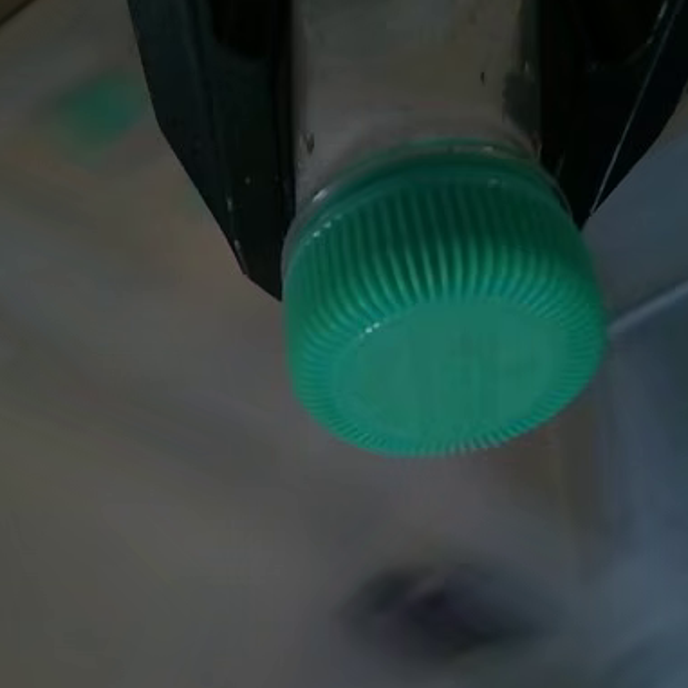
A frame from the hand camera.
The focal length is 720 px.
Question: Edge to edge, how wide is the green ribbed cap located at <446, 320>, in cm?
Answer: 2.9 centimeters

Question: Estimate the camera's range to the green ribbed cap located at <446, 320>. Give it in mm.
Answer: 64 millimeters

